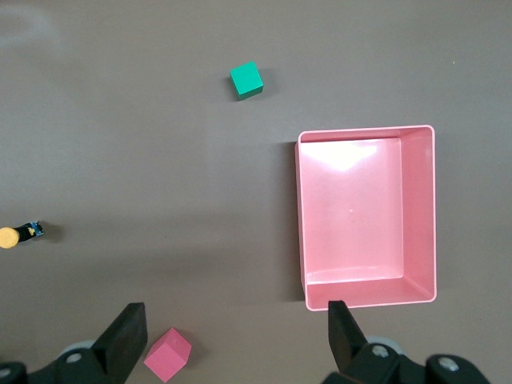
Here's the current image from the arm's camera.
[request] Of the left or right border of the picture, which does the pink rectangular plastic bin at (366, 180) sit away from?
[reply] Left.
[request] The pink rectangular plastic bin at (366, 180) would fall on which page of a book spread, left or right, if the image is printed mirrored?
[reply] Left.
